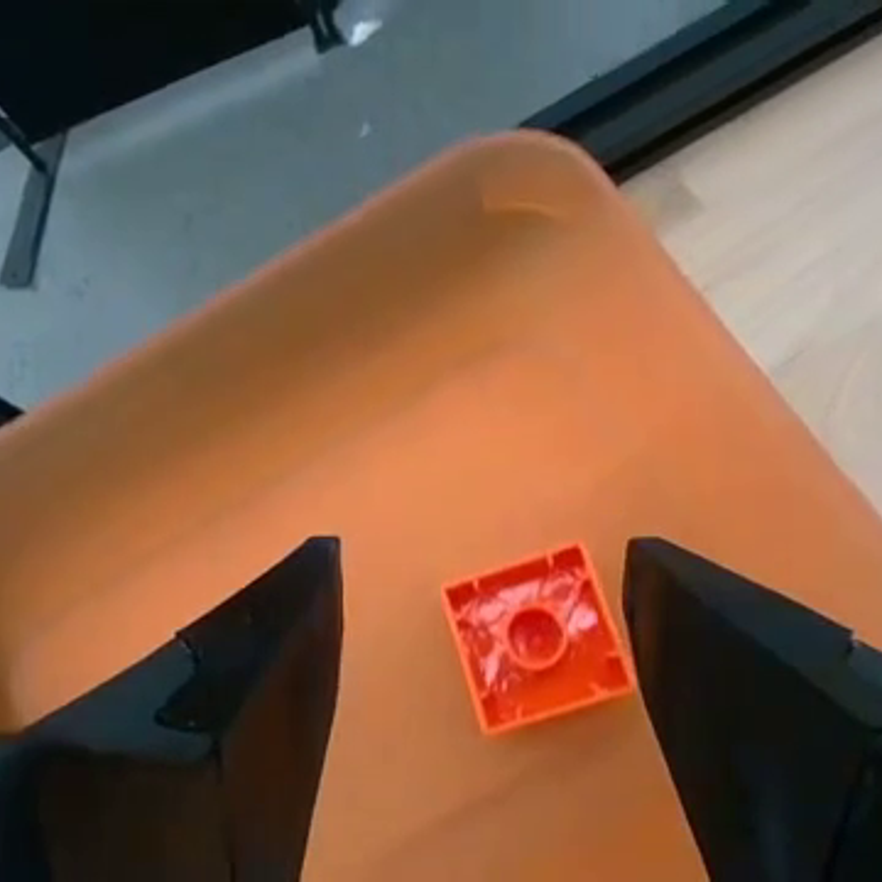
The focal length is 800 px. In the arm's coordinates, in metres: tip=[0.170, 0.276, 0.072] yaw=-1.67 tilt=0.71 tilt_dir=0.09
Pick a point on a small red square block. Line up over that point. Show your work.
Small red square block: pixel (532, 640)
Spot straight below the gripper: (507, 642)
Offset right in the image ≈ 0.005 m
Offset up in the image ≈ 0.000 m
Image right, in the arm's axes = (cos(yaw), sin(yaw)) = (cos(-1.67), sin(-1.67)) = (-0.099, -0.995)
Image up, in the arm's axes = (-sin(yaw), cos(yaw)) = (0.995, -0.099)
Move = offset right × image right + offset up × image up = 0.005 × (-0.099, -0.995) + 0.000 × (0.995, -0.099) = (0.000, -0.005) m
New position = tip + move = (0.170, 0.276) + (0.000, -0.005) = (0.170, 0.271) m
Length of the move = √(0.000² + (-0.005)²) = 0.005 m
Lined up before moving (within 0.02 m)? 0.005 < 0.02, so yes
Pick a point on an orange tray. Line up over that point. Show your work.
Orange tray: pixel (351, 319)
Spot straight below the gripper: (507, 642)
Offset right in the image ≈ -0.031 m
Offset up in the image ≈ 0.069 m
Image right, in the arm's axes = (cos(yaw), sin(yaw)) = (cos(-1.67), sin(-1.67)) = (-0.099, -0.995)
Image up, in the arm's axes = (-sin(yaw), cos(yaw)) = (0.995, -0.099)
Move = offset right × image right + offset up × image up = -0.031 × (-0.099, -0.995) + 0.069 × (0.995, -0.099) = (0.072, 0.024) m
New position = tip + move = (0.170, 0.276) + (0.072, 0.024) = (0.242, 0.300) m
Length of the move = √(0.072² + 0.024²) = 0.076 m
Lined up before moving (within 0.02 m)? 0.076 ≥ 0.02, so no
